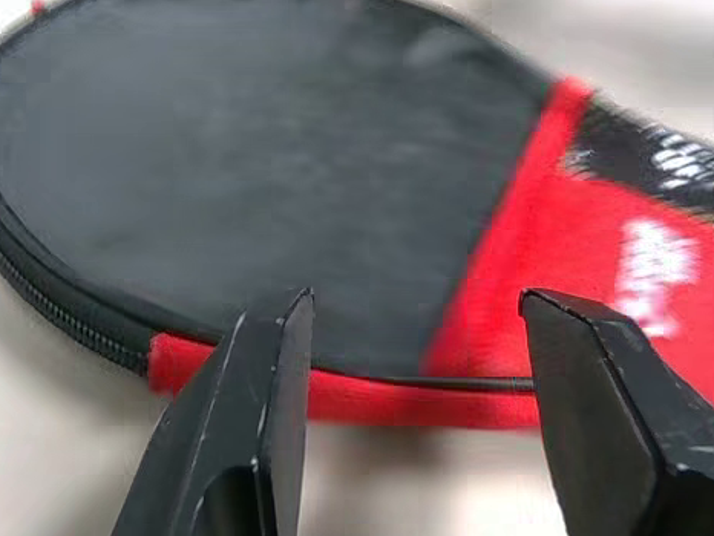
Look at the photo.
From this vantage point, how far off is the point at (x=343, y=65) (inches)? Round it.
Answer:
About 8 inches
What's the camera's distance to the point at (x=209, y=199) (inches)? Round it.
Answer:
About 6 inches
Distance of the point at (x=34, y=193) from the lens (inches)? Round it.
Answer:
About 6 inches
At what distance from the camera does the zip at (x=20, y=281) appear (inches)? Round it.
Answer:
About 5 inches
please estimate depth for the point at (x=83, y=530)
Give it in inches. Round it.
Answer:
About 4 inches
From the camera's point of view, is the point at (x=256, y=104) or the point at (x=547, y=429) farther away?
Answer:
The point at (x=256, y=104)
